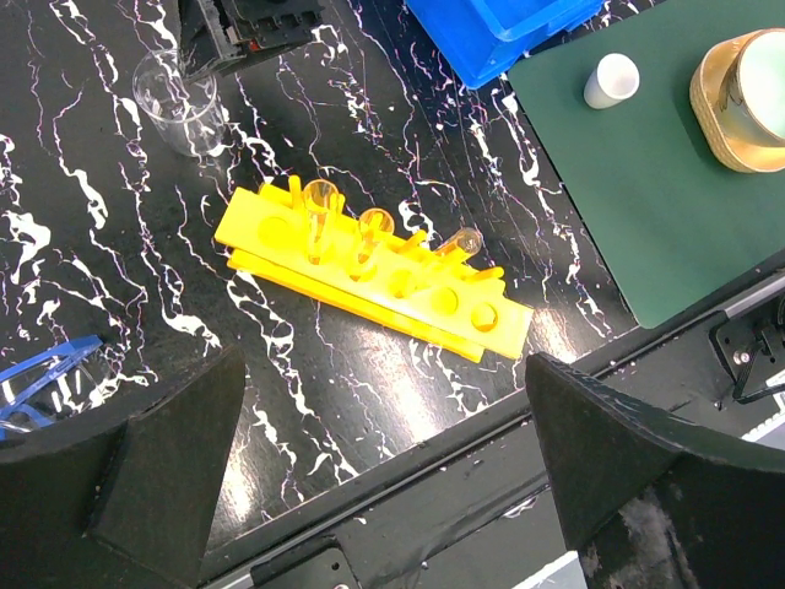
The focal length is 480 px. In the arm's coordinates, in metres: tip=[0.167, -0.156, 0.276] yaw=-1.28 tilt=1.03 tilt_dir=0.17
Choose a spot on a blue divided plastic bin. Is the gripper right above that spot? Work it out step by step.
Blue divided plastic bin: at (481, 36)
Where the gripper would land: (329, 366)
Offset right in the image ≈ 0.113 m
Offset up in the image ≈ 0.276 m
Image right, in the arm's axes = (cos(yaw), sin(yaw)) = (cos(-1.28), sin(-1.28)) = (0.287, -0.958)
Image up, in the arm's axes = (-sin(yaw), cos(yaw)) = (0.958, 0.287)
Move = offset right × image right + offset up × image up = 0.113 × (0.287, -0.958) + 0.276 × (0.958, 0.287) = (0.297, -0.029) m
Goal = tip + move = (0.167, -0.156) + (0.297, -0.029) = (0.464, -0.185) m
Distance to move = √(0.297² + (-0.029)²) = 0.298 m
Lined up (within 0.02 m)? 0.298 ≥ 0.02, so no
